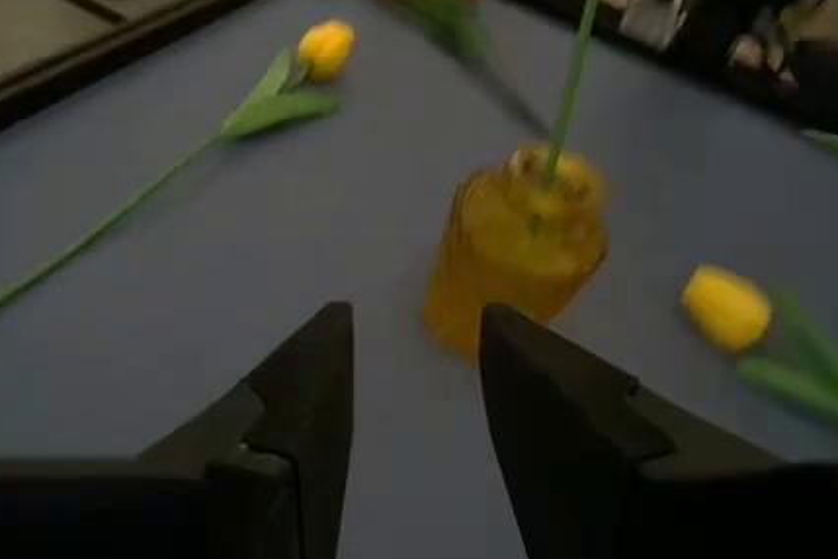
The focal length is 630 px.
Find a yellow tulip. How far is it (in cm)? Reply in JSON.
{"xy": [325, 47], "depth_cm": 46.5}
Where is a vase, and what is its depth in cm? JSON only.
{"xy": [524, 241], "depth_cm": 27.7}
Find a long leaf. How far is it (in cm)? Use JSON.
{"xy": [272, 112], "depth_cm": 42.0}
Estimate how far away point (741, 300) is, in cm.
35.9
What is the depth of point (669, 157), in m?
0.516
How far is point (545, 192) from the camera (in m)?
0.274
